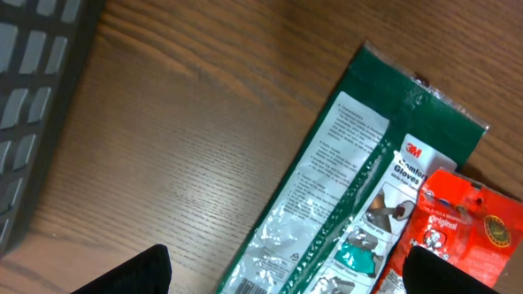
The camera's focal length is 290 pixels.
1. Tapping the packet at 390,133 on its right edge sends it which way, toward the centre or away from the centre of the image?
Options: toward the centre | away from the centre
toward the centre
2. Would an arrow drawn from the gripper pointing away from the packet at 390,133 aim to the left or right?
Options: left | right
left
